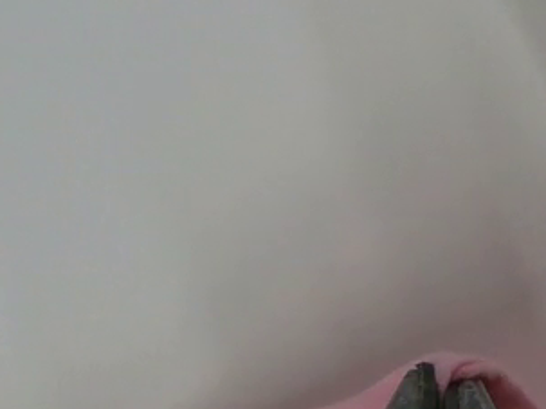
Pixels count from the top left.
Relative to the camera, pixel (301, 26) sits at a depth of 263 millimetres.
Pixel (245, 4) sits 275 millimetres from the camera.
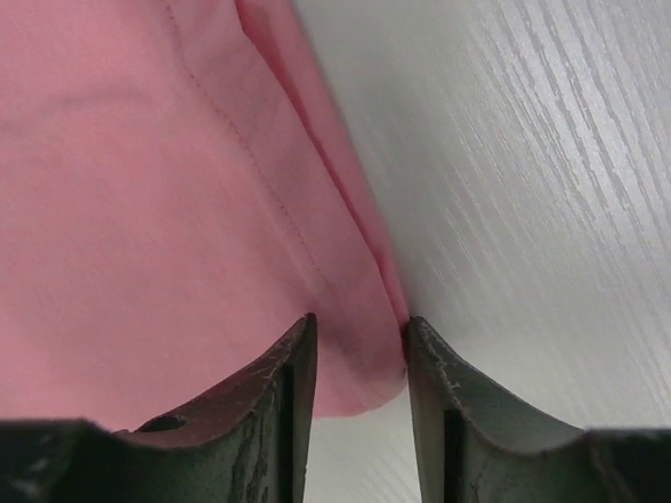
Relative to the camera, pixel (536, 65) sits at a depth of 117 millimetres.
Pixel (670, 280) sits 129 millimetres from the camera.
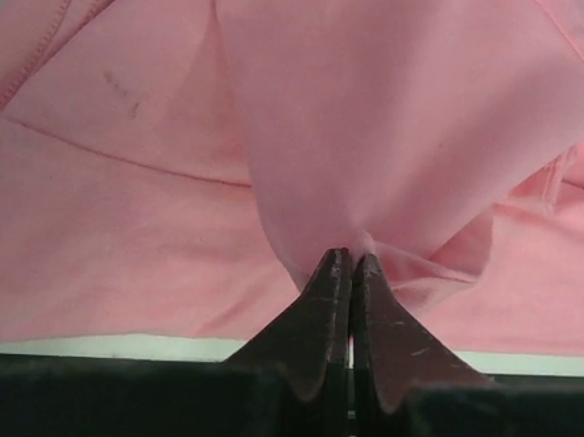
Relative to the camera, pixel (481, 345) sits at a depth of 303 millimetres.
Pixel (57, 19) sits 166 millimetres from the camera.
